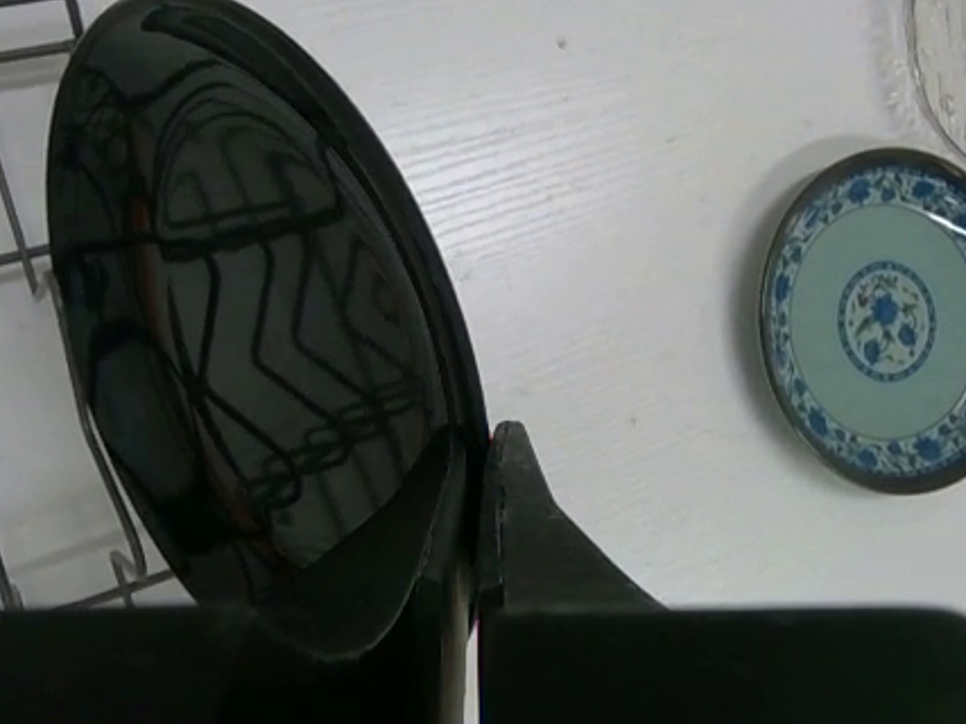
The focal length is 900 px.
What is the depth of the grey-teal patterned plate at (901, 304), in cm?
39.7
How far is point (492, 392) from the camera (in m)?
0.34
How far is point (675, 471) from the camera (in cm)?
36.7
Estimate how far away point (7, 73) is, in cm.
29.3
